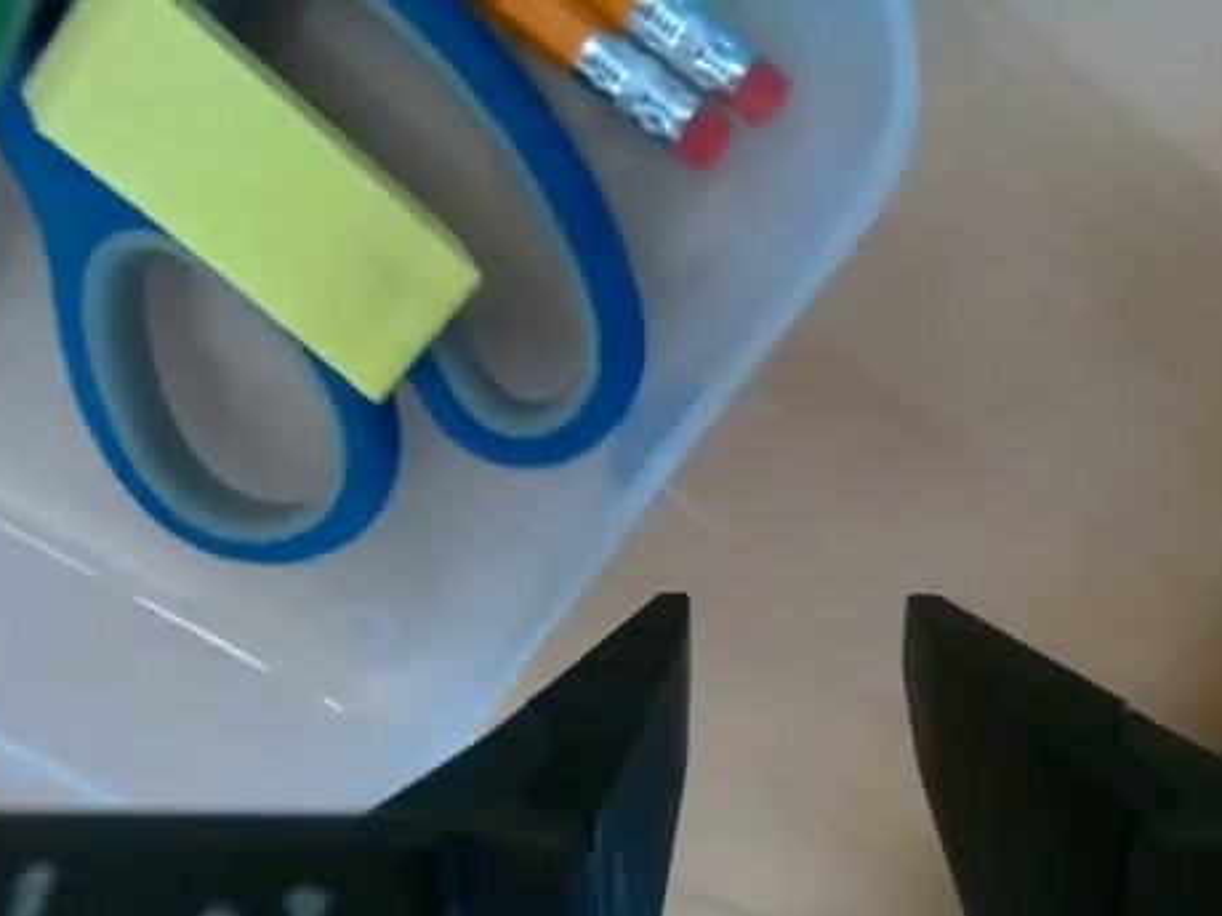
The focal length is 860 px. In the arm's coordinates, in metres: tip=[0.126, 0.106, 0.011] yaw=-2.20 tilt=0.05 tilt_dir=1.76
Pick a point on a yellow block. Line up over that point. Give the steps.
Yellow block: pixel (163, 107)
Going straight down, the gripper lands at: (797, 548)
Offset right in the image ≈ -0.072 m
Offset up in the image ≈ 0.060 m
Image right, in the arm's axes = (cos(yaw), sin(yaw)) = (cos(-2.20), sin(-2.20)) = (-0.589, -0.808)
Image up, in the arm's axes = (-sin(yaw), cos(yaw)) = (0.808, -0.589)
Move = offset right * image right + offset up * image up = -0.072 * (-0.589, -0.808) + 0.060 * (0.808, -0.589) = (0.091, 0.023) m
Goal = tip + move = (0.126, 0.106) + (0.091, 0.023) = (0.217, 0.129) m
Distance to move = sqrt(0.091^2 + 0.023^2) = 0.094 m
Lined up before moving (within 0.02 m)? 0.094 >= 0.02, so no
